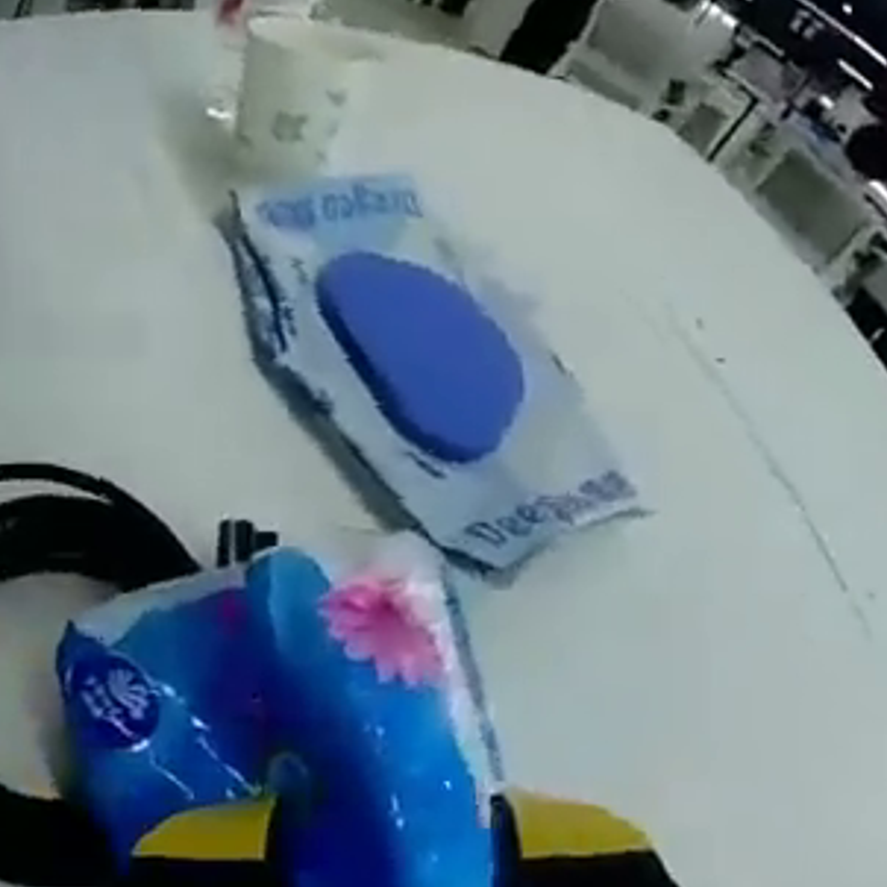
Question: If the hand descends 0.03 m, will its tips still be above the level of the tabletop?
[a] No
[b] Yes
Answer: b

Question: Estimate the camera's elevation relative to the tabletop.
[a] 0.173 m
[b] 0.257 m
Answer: a

